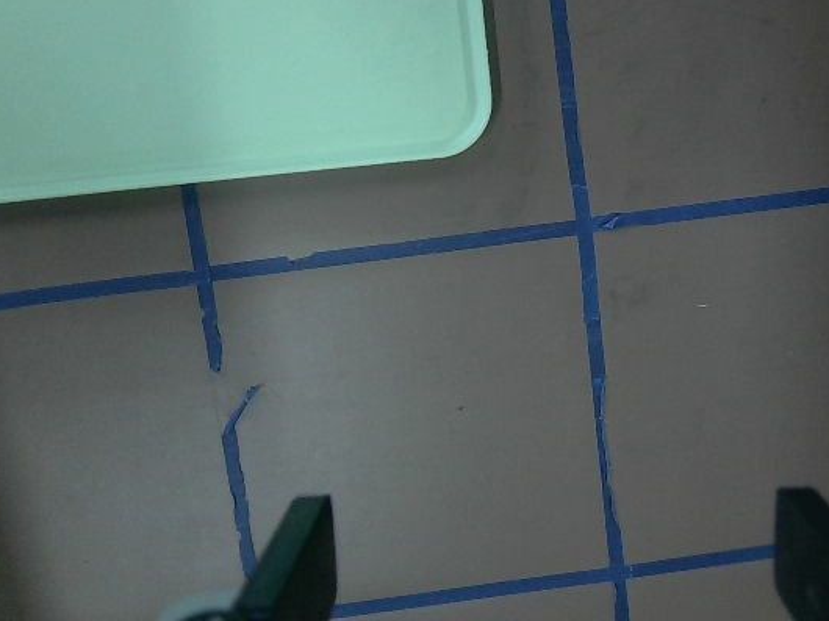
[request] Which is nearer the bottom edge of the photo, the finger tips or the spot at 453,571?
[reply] The spot at 453,571
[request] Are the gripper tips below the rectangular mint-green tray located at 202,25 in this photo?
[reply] Yes
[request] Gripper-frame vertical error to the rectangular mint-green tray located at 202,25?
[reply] Up: 16.2 centimeters
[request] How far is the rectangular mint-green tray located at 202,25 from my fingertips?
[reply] Around 38.6 centimeters
